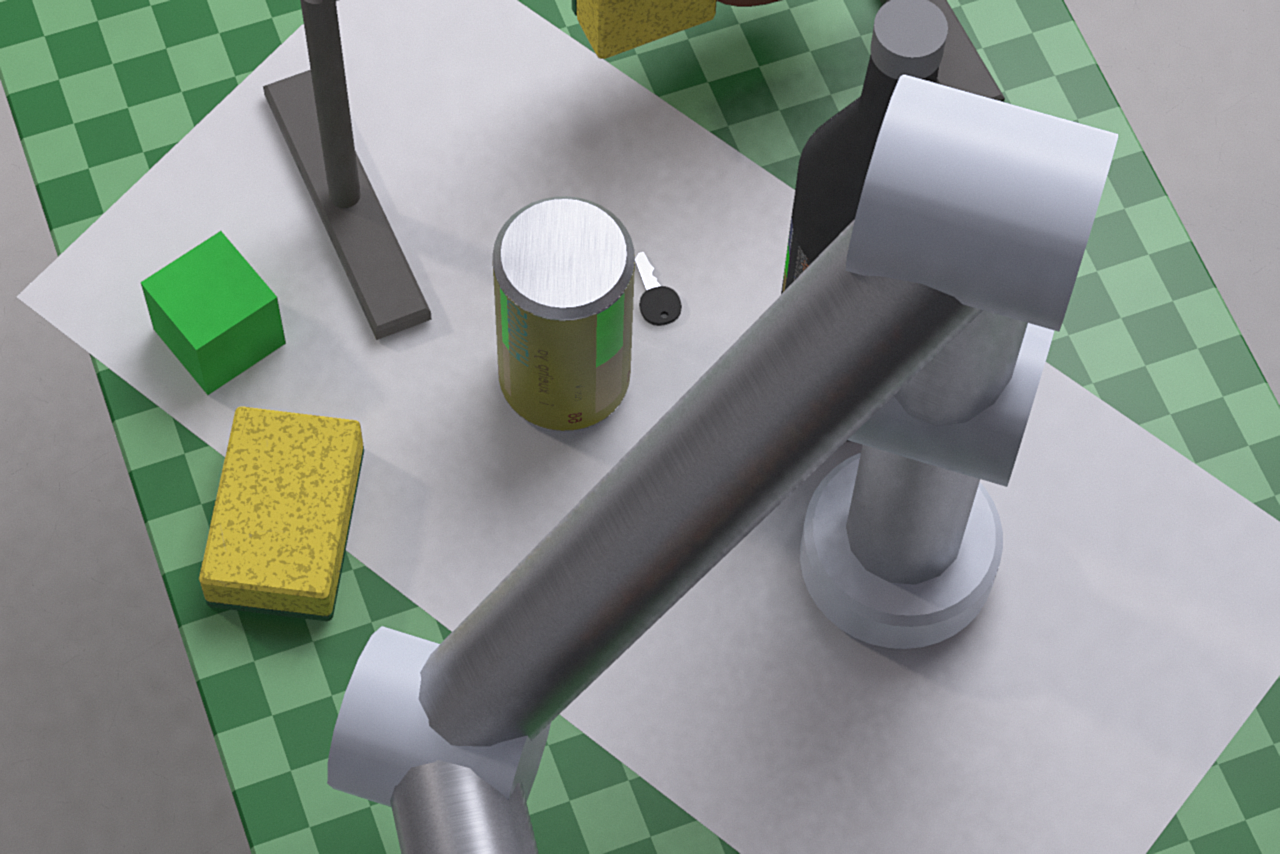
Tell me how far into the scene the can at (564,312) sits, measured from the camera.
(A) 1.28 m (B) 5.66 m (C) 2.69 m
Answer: (A)
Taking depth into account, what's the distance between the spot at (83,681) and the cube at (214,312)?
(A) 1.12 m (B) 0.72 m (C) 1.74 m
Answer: (B)
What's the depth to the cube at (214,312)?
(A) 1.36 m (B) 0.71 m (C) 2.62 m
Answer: (A)
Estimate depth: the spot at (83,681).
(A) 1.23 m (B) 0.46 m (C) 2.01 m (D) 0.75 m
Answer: (C)
